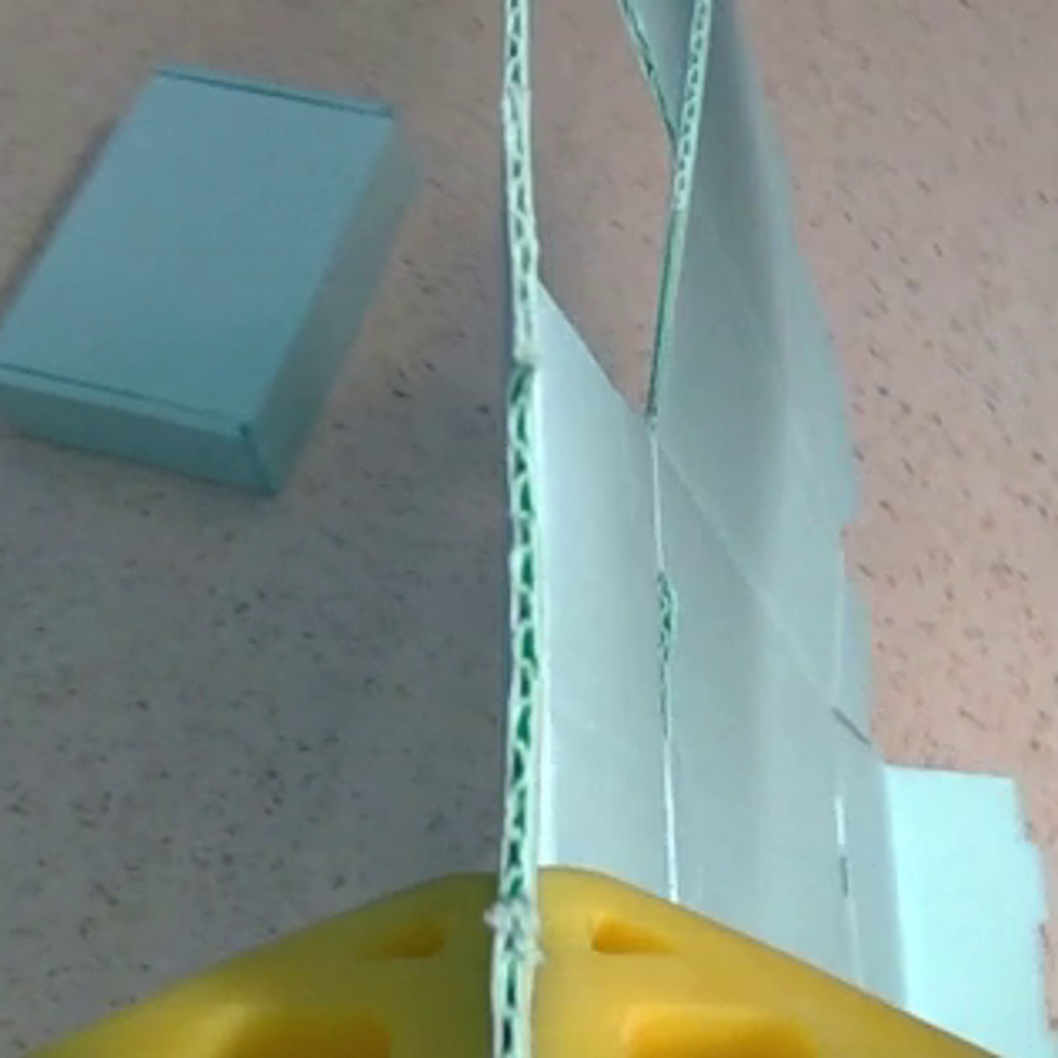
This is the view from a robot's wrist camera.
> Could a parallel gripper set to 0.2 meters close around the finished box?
Yes
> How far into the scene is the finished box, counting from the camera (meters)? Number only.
0.459
